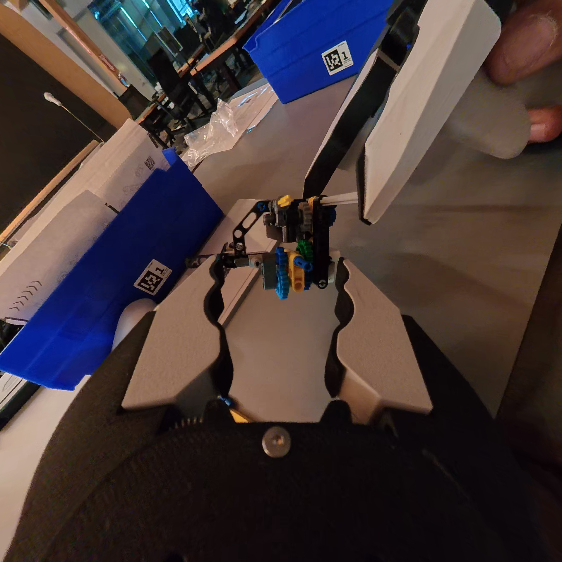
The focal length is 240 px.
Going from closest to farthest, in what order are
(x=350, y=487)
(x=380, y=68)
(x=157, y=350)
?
(x=350, y=487) → (x=157, y=350) → (x=380, y=68)

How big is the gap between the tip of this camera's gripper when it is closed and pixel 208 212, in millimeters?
218

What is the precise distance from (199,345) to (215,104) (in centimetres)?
459.2

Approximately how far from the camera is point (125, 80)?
469.1cm

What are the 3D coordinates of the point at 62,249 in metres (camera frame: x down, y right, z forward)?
(-0.031, -0.211, 0.228)

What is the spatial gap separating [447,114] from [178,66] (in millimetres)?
4861

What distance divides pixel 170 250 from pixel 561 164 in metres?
0.354

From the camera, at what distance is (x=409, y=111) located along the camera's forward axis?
2.98 inches

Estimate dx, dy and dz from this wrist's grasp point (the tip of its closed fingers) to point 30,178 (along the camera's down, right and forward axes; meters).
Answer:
(-0.133, -0.362, 0.188)

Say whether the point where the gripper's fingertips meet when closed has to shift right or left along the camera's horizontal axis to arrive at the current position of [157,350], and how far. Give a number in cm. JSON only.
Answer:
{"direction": "left", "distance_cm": 3.9}

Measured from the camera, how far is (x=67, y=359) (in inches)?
10.06

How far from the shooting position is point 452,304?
5.39 inches

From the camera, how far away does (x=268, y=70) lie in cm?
39.6

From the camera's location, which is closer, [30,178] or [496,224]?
[496,224]

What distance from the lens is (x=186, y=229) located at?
312mm

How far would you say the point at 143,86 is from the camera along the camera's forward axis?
4935mm

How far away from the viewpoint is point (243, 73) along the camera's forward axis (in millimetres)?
3948

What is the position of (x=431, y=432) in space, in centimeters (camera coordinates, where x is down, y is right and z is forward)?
(3.6, 3.5, 5.5)

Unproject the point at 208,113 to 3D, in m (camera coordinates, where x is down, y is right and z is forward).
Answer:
(-2.599, -1.121, 3.663)

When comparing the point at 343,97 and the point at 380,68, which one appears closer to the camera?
the point at 380,68

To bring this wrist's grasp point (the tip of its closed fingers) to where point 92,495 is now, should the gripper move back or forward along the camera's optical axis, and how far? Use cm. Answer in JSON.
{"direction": "back", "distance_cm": 10.9}

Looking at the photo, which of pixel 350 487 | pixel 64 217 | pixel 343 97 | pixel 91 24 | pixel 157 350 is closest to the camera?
pixel 350 487

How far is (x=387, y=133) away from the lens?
7.9 centimetres

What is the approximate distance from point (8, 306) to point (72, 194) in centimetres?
12.0

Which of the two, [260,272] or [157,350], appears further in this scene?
[260,272]

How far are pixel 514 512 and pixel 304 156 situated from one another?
13.35 inches

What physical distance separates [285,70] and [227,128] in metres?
0.169
